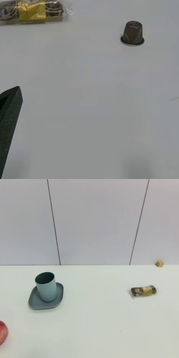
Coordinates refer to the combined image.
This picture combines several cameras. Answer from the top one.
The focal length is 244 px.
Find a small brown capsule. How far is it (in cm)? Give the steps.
Location: (132, 33)
Edges: (132, 20), (132, 45)
Size in pixels = 45 - 20 = 25 px
Physical size ≈ 3.5 cm
Distance from the camera = focal length × physical size / size in pixels = 244 × 3.5 / 25 = 34.2 cm
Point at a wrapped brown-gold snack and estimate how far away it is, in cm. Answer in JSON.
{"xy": [32, 9], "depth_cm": 38.2}
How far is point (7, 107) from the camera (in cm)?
10.1
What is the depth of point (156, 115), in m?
0.253
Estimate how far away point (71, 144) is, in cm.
22.6
